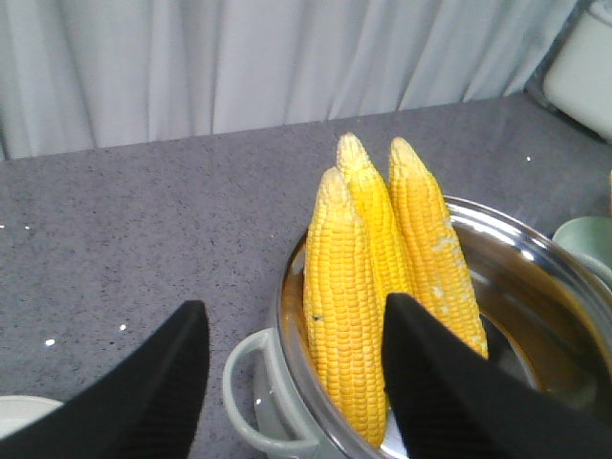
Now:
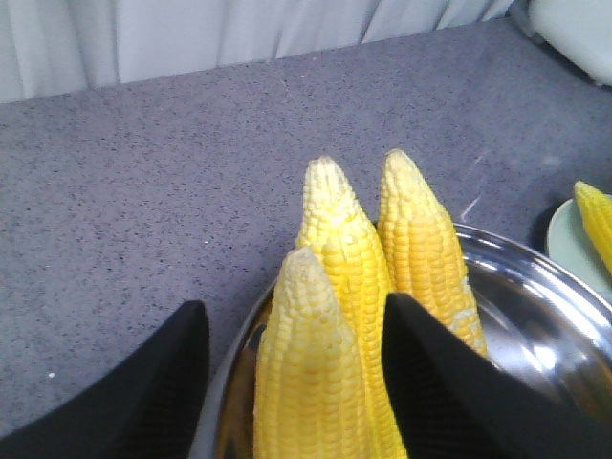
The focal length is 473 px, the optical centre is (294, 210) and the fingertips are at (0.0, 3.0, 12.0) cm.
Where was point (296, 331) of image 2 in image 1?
[328, 211]
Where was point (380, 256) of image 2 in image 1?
[384, 193]
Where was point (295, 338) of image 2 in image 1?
[328, 214]
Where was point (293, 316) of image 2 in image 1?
[326, 203]
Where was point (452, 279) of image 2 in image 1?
[437, 216]
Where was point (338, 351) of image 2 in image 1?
[352, 224]
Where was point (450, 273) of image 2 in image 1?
[435, 212]
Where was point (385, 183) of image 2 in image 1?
[391, 157]
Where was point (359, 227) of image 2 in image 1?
[370, 173]
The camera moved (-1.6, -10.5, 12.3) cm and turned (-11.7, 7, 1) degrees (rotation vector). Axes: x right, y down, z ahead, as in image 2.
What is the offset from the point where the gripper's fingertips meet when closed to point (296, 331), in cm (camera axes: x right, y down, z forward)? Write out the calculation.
Match in image 1: (328, 211)
Lens distortion: small
Corrected for the turn = (328, 211) rotated by (11.7, -7, -1) degrees = (269, 113)
Disparity in y = 113 - 331 = -218 px
Pixels from centre = 113 - 210 = -97 px
Depth = (focal length × move down - pixels from centre × move ahead) / disparity = (473 × (-10.5) - (-97) × 12.3) / (-218) = (-4966.5 - (-1193.1)) / (-218) = -3773.4 / (-218) = 17.3 cm
Right of the camera = (x - centre x) × depth / focal length = (296 - 294) × 17.3 / 473 = 0.1 cm
Down from the camera = (y - centre y) × depth / focal length = (331 - 210) × 17.3 / 473 = 4.4 cm
From the fingertips = (right, down, depth) - fingertips = (0.1, 4.4, 17.3) - (0.0, 3.0, 12.0) = (0.1, 1.4, 5.3) cm
If I closed now, would that point be between the fingertips? no
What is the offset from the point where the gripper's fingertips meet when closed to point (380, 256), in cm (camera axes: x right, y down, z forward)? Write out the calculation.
Match in image 1: (384, 193)
Lens distortion: small
Corrected for the turn = (384, 193) rotated by (11.7, -7, -1) degrees = (326, 94)
Disparity in y = 94 - 256 = -162 px
Pixels from centre = 94 - 210 = -116 px
Depth = (focal length × move down - pixels from centre × move ahead) / disparity = (473 × (-10.5) - (-116) × 12.3) / (-162) = (-4966.5 - (-1426.8)) / (-162) = -3539.7 / (-162) = 21.8 cm
Right of the camera = (x - centre x) × depth / focal length = (380 - 294) × 21.8 / 473 = 4.0 cm
Down from the camera = (y - centre y) × depth / focal length = (256 - 210) × 21.8 / 473 = 2.1 cm
From the fingertips = (right, down, depth) - fingertips = (4.0, 2.1, 21.8) - (0.0, 3.0, 12.0) = (4.0, -0.9, 9.8) cm
If I closed now, would that point be between the fingertips? no
